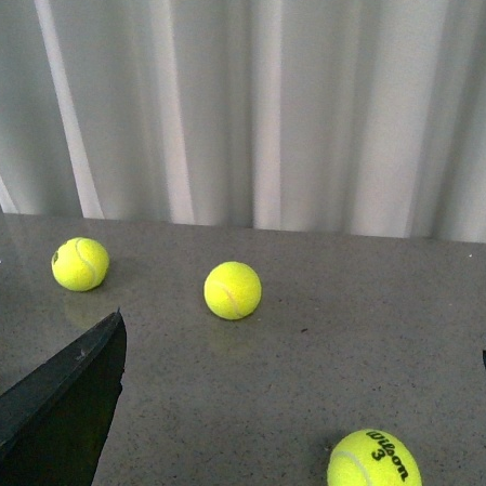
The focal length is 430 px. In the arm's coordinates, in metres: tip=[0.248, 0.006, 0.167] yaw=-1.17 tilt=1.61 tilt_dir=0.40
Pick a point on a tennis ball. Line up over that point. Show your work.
Tennis ball: pixel (369, 458)
Where the gripper would land: below the image
Gap right in the image ≈ 0.063 m
Gap up in the image ≈ 0.120 m
Image right, in the arm's axes = (cos(yaw), sin(yaw)) = (cos(-1.17), sin(-1.17)) = (0.390, -0.921)
Image up, in the arm's axes = (-sin(yaw), cos(yaw)) = (0.921, 0.390)
Move = gap right * image right + gap up * image up = 0.063 * (0.390, -0.921) + 0.120 * (0.921, 0.390) = (0.135, -0.011) m
New position = tip + move = (0.248, 0.006) + (0.135, -0.011) = (0.383, -0.005) m
Distance to move = sqrt(0.135^2 + (-0.011)^2) = 0.135 m
Lined up already (within 0.02 m)? 0.135 >= 0.02, so no
